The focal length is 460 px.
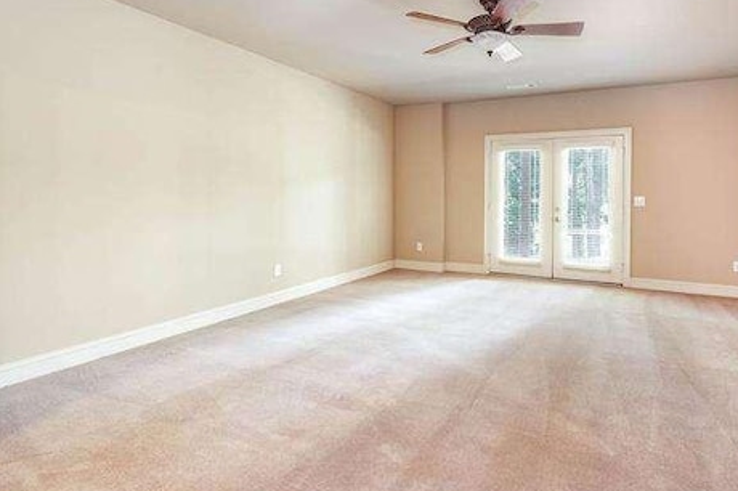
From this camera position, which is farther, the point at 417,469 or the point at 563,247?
the point at 563,247

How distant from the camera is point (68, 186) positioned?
141 inches

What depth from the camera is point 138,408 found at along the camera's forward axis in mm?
2955

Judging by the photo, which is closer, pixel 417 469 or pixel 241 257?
pixel 417 469

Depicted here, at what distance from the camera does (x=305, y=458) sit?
2.33 m

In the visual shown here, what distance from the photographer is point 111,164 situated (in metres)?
3.82

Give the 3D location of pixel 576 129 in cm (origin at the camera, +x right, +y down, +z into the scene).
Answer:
(293, -164, 612)

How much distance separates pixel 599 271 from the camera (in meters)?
6.17

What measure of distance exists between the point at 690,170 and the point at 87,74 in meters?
6.45

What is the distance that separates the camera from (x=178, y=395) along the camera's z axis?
3104 mm

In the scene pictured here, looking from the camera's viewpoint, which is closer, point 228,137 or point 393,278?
point 228,137

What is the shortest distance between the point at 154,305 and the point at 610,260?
216 inches

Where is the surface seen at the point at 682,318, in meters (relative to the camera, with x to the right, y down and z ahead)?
(3.19, 0.74, 4.42)

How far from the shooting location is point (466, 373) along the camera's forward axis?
3258 mm

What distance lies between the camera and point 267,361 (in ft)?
11.9

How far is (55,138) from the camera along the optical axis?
348 cm

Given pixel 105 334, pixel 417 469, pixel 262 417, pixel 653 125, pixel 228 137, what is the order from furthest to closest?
pixel 653 125 > pixel 228 137 > pixel 105 334 > pixel 262 417 > pixel 417 469

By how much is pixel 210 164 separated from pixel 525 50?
3.30m

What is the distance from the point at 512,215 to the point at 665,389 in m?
4.22

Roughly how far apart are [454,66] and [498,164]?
218 cm

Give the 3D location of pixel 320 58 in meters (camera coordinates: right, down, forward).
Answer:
(-0.52, -2.05, 5.02)

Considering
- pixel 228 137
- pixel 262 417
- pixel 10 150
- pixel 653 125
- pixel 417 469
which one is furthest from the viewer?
pixel 653 125

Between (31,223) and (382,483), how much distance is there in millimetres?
2919
